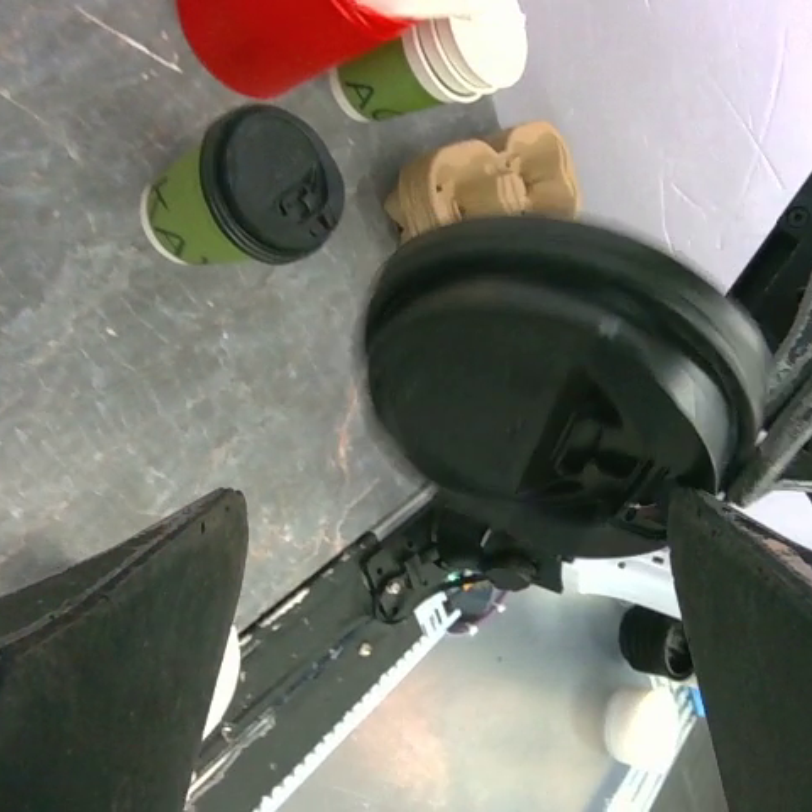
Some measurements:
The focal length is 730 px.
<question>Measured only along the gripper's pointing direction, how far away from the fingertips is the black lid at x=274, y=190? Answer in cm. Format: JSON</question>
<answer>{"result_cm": 27.7}</answer>
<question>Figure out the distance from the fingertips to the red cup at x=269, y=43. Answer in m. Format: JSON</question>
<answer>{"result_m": 0.427}</answer>
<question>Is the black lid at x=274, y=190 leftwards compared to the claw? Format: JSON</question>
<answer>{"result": true}</answer>
